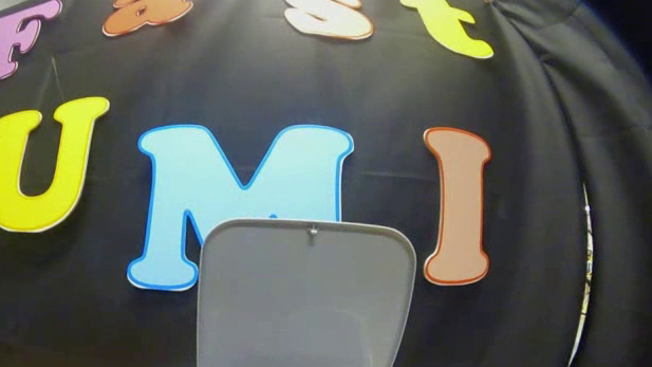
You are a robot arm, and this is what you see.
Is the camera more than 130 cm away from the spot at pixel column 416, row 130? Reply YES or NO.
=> NO.
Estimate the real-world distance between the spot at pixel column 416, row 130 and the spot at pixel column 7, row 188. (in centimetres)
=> 77.8
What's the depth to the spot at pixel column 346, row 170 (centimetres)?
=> 55.4
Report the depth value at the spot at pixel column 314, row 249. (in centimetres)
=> 28.2
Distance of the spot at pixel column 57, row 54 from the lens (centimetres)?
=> 55.8
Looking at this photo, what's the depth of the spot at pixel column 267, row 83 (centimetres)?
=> 58.5
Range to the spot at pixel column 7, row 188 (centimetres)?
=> 43.8
